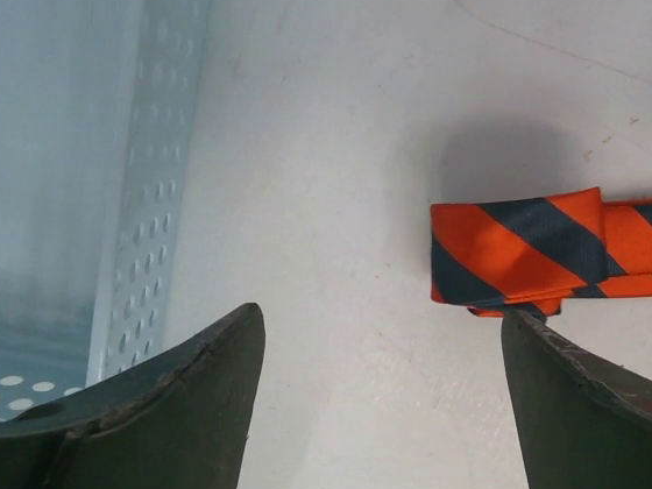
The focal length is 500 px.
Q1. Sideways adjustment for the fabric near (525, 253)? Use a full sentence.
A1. The off-center distance of the fabric near (525, 253) from the gripper centerline is 61 mm right.

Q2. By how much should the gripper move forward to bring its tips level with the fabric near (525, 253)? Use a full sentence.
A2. For the fingertips to be even with the fabric near (525, 253), the arm must advance 54 mm.

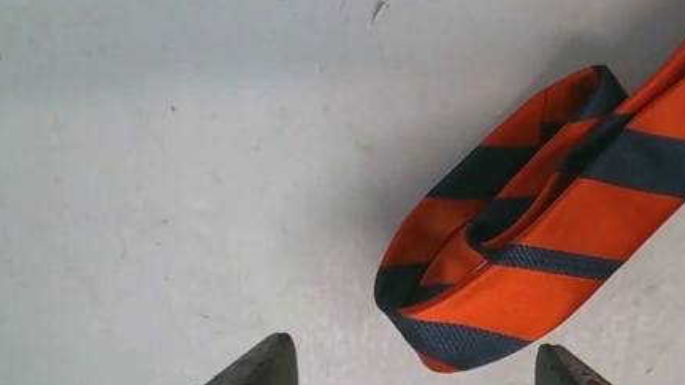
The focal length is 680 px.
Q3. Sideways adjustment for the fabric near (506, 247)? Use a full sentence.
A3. The off-center distance of the fabric near (506, 247) from the gripper centerline is 29 mm right.

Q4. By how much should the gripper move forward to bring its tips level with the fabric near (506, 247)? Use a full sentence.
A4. For the fingertips to be even with the fabric near (506, 247), the arm must advance 57 mm.

